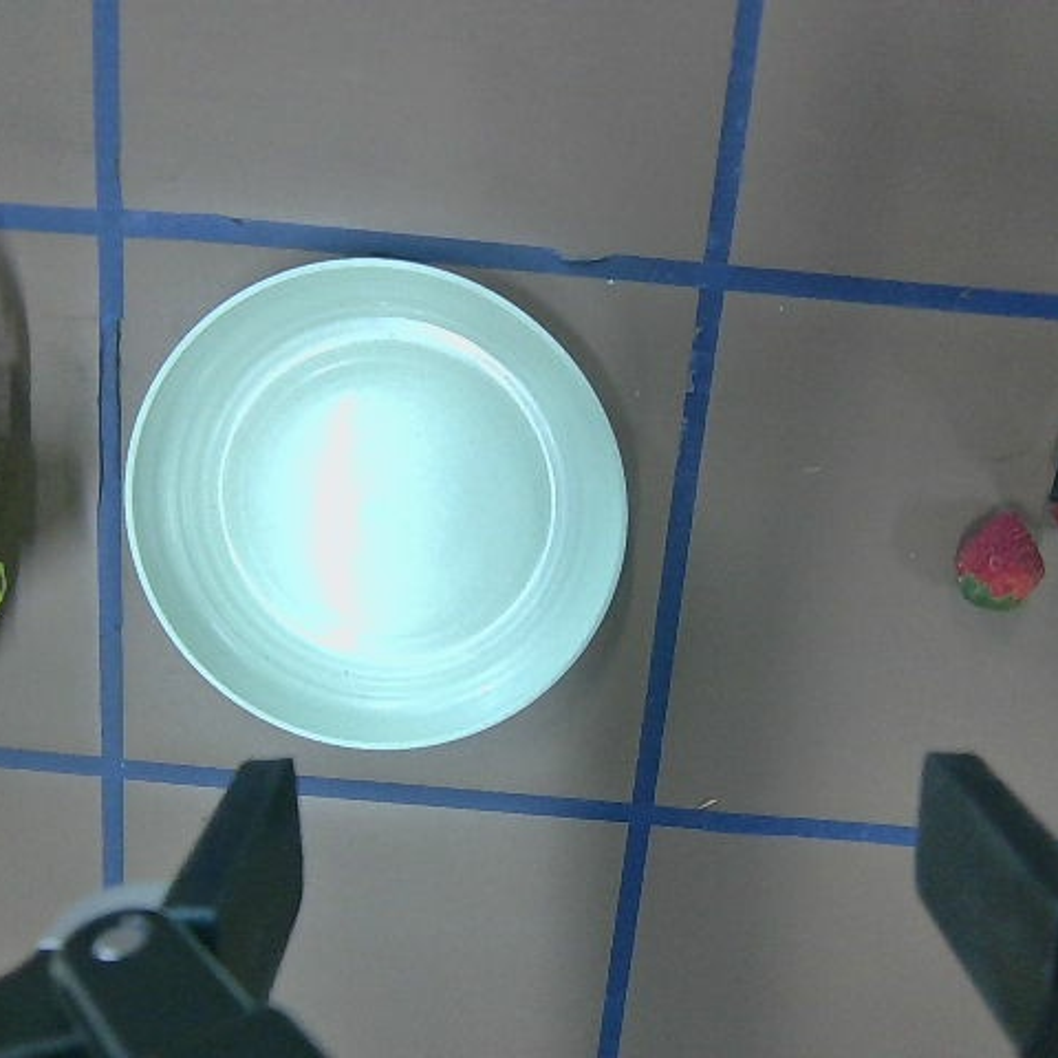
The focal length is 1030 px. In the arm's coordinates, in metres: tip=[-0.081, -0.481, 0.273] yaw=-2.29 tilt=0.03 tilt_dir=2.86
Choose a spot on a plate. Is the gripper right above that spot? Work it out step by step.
Plate: pixel (375, 497)
Spot straight below the gripper: (569, 475)
Error right in the picture ≈ -0.079 m
Error up in the picture ≈ -0.008 m
Picture right, in the arm's axes = (cos(yaw), sin(yaw)) = (cos(-2.29), sin(-2.29)) = (-0.659, -0.752)
Picture up, in the arm's axes = (-sin(yaw), cos(yaw)) = (0.752, -0.659)
Move = error right × picture right + error up × picture up = -0.079 × (-0.659, -0.752) + (-0.008) × (0.752, -0.659) = (0.046, 0.065) m
Target = tip + move = (-0.081, -0.481) + (0.046, 0.065) = (-0.035, -0.416) m
Distance to move = √(0.046² + 0.065²) = 0.080 m
Lined up (within 0.02 m)? 0.080 ≥ 0.02, so no
